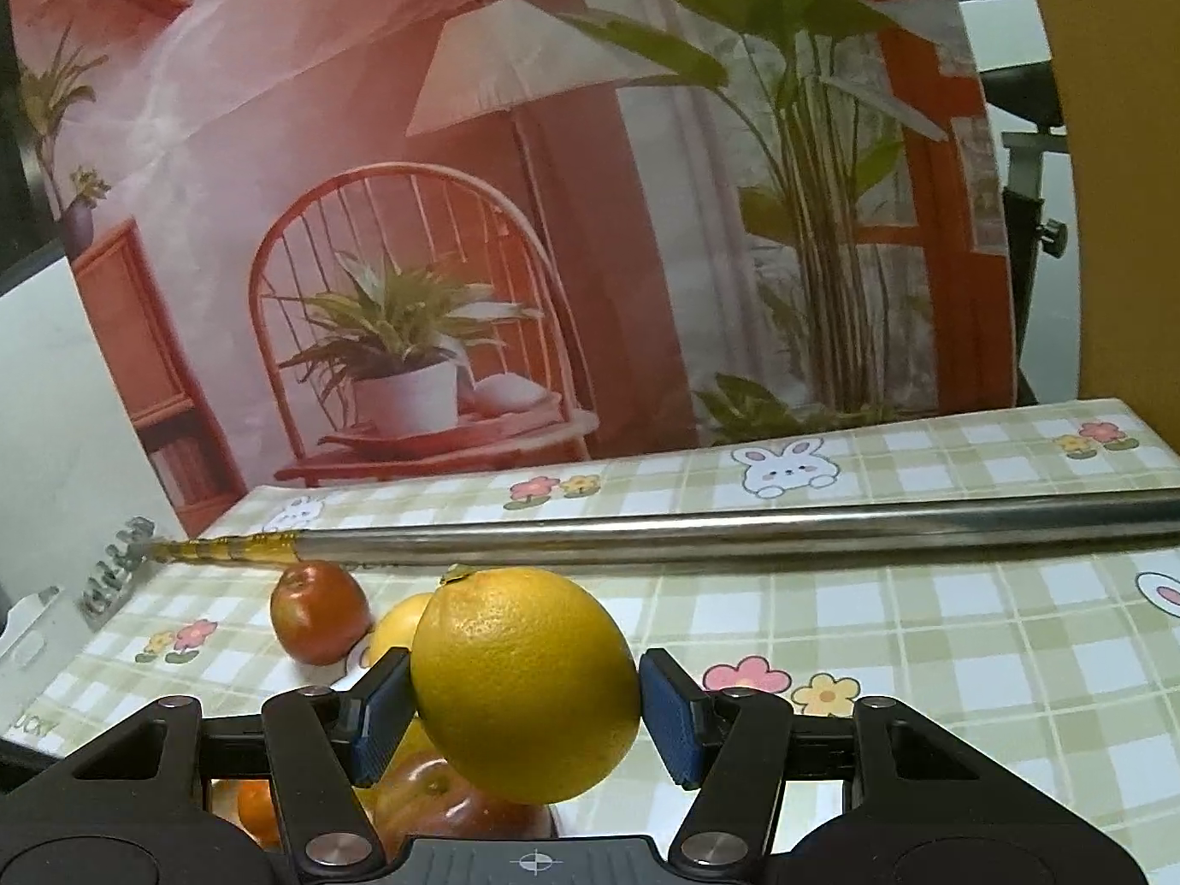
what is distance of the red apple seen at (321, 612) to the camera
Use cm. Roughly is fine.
36 centimetres

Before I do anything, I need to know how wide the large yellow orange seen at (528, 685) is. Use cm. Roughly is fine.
4 centimetres

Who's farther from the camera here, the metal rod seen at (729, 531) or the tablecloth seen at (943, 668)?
The metal rod

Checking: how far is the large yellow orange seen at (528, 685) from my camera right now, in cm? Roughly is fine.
11 centimetres

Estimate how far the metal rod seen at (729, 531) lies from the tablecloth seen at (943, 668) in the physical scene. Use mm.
144 millimetres

